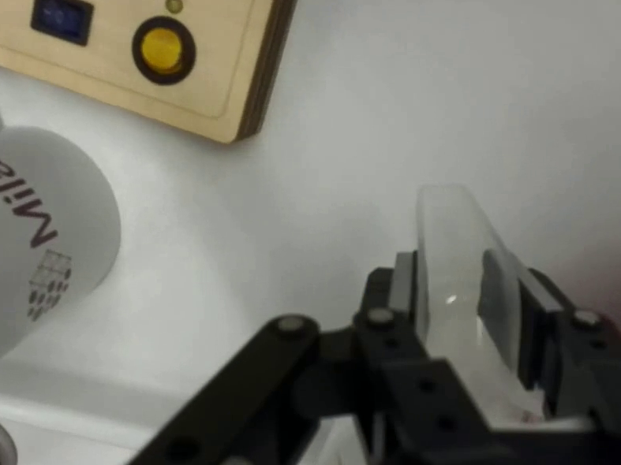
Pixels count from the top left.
Q1. What's the z-distance of the spot at pixel (28,388) from the camera? Use cm. No need to be exact.
A1. Roughly 30 centimetres

Q2. Please determine how far apart the spot at pixel (439,288) and the spot at pixel (472,417) are. Use cm. No need to be exact.
A2. Roughly 8 centimetres

Q3. Ranking the spot at pixel (472,417) and the spot at pixel (198,4) by distance from the camera, which comes out farther?
A3. The spot at pixel (198,4)

Q4. Let me know whether the spot at pixel (548,180) is farther from the camera than 17 centimetres. Return a boolean.
A4. True

Q5. Of the two, the spot at pixel (439,288) and the spot at pixel (423,392), which one is farther back?
A5. The spot at pixel (439,288)

Q6. What distance separates the spot at pixel (548,180) from the spot at pixel (405,329)? Use cm. No need to be exact.
A6. Roughly 15 centimetres

Q7. Work out how far the spot at pixel (198,4) is from the spot at pixel (28,388). Use cm. No need to be exact.
A7. Roughly 21 centimetres

